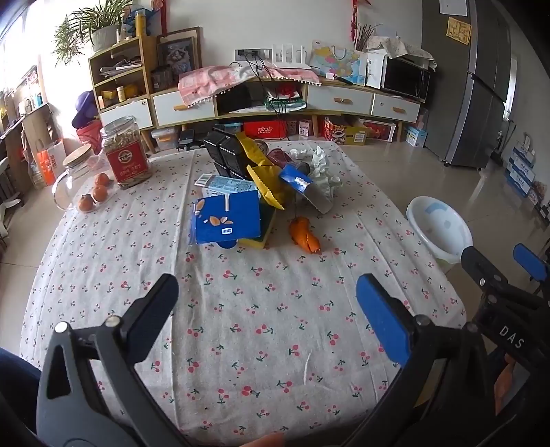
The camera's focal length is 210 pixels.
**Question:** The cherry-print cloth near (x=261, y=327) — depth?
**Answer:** 219 millimeters

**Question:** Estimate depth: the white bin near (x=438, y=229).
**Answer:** 406 millimeters

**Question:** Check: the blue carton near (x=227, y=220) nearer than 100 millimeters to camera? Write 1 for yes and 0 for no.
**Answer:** 0

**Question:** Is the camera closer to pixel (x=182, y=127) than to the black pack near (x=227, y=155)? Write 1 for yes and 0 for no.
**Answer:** 0

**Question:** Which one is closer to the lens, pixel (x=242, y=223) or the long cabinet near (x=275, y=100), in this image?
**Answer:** pixel (x=242, y=223)

